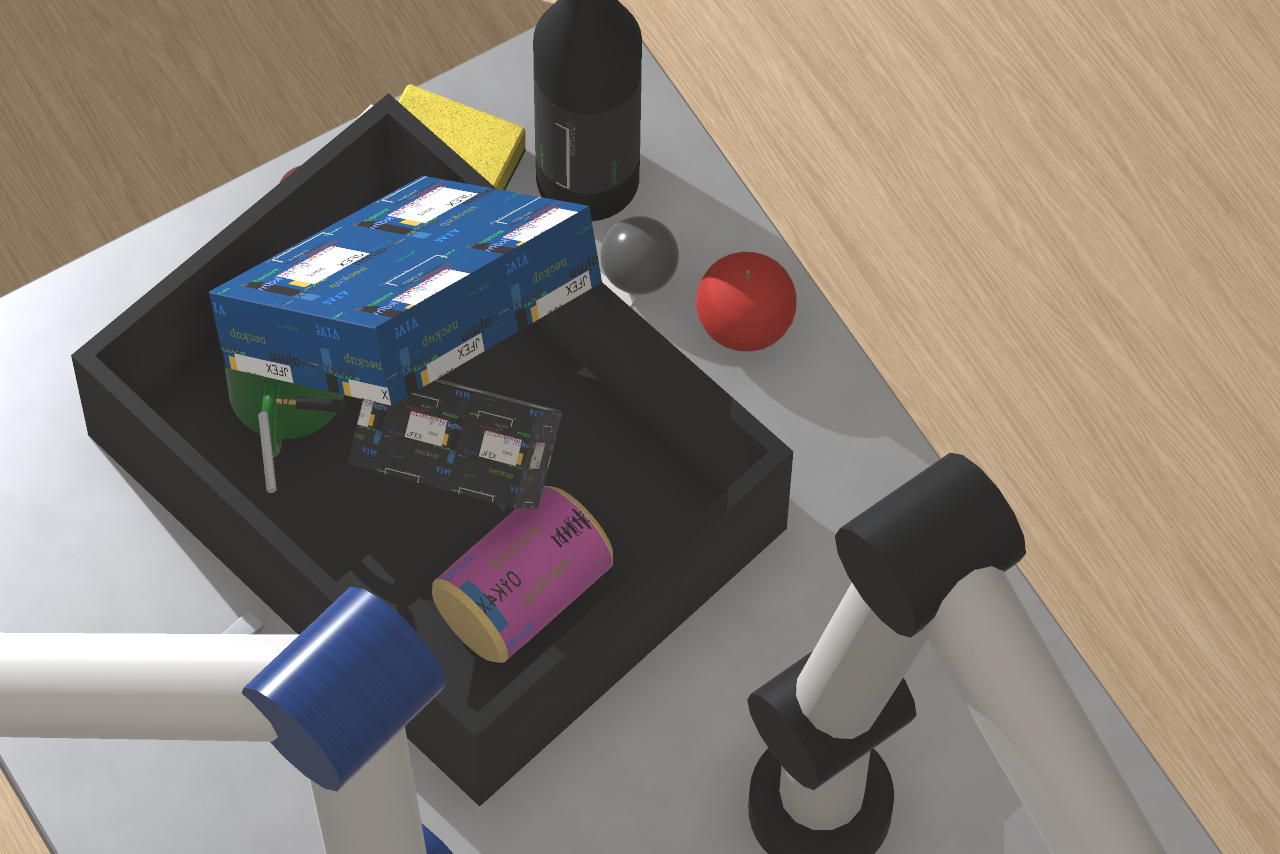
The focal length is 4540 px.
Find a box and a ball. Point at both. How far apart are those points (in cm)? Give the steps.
Box: pixel (406, 289), depth ~ 301.7 cm
Ball: pixel (639, 255), depth ~ 323.5 cm
Offset in the image plane ~ 15.8 cm
Depth offset = 323.5 - 301.7 = 21.8 cm
Straight-line distance = sqrt(offset in the image plane**2 + depth offset**2) = sqrt(15.8**2 + 21.8**2) = 26.9 cm
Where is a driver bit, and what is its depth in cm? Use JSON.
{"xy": [267, 452], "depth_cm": 311.3}
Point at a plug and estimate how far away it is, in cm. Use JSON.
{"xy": [315, 403], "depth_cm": 313.5}
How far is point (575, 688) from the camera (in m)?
3.080
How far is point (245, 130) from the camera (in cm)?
405.8
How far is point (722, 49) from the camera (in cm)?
410.2
